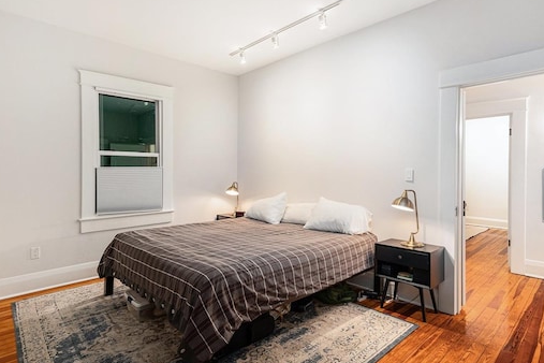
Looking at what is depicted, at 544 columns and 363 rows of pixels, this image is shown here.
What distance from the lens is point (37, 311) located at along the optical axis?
284cm

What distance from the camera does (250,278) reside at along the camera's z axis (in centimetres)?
208

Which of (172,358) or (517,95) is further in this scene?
(517,95)

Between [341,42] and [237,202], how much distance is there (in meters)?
2.89

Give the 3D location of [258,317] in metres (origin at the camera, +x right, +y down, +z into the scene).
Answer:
(-0.09, 0.93, 2.16)

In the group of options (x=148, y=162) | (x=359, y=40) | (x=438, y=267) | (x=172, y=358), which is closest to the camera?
(x=172, y=358)

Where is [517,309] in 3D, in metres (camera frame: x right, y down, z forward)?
(2.25, 1.17, 2.81)

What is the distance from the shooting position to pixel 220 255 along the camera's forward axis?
234 cm

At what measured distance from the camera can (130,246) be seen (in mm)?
2719

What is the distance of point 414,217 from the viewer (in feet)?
9.83

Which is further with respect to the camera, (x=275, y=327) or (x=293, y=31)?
(x=293, y=31)

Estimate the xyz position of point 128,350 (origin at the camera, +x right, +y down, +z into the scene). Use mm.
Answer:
(-1000, 1178, 2218)

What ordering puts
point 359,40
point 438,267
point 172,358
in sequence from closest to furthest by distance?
point 172,358
point 438,267
point 359,40

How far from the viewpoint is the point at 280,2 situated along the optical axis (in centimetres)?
290

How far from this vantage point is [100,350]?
2.22 meters

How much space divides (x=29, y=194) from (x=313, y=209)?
3024 millimetres

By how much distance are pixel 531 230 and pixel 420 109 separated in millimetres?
2335

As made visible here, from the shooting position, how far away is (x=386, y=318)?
8.75ft

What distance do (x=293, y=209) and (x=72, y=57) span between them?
307cm

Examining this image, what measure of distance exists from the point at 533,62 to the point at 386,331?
2.32 meters

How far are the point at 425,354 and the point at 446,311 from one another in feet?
2.66

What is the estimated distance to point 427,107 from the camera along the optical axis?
2892mm
